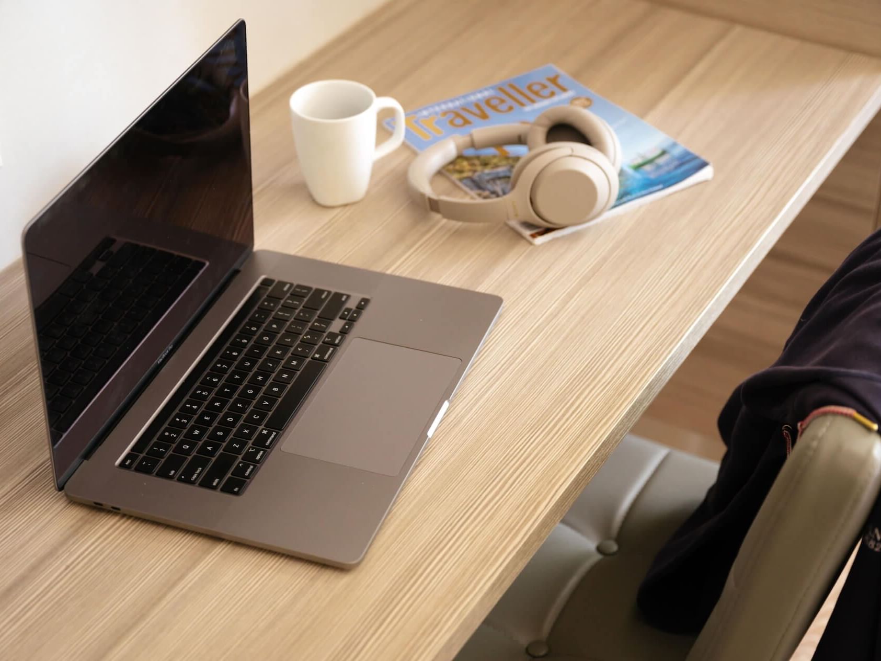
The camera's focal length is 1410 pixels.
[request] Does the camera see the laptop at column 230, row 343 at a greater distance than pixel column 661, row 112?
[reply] No.
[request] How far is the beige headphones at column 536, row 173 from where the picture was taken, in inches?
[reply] 47.5
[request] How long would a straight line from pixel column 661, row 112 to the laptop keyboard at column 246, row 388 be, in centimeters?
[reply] 53.8
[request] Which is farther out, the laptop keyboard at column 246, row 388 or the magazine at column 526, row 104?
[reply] magazine
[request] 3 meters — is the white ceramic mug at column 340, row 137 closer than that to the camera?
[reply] Yes.
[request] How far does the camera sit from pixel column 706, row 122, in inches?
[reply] 53.4
